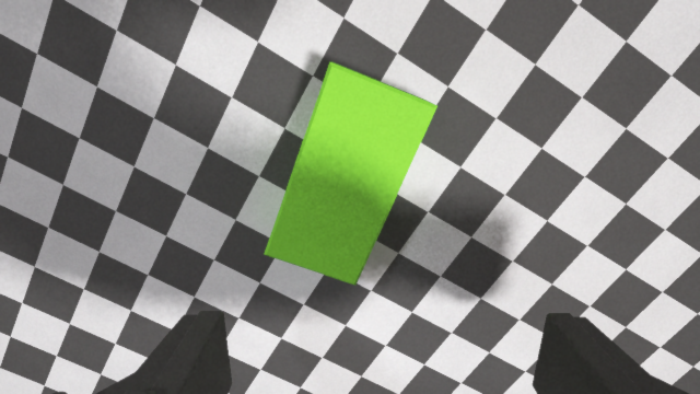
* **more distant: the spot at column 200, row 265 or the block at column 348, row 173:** The spot at column 200, row 265.
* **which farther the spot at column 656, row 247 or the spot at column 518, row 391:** The spot at column 518, row 391.
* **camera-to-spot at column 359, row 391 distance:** 15.1 cm.
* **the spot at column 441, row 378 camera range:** 14.8 cm.
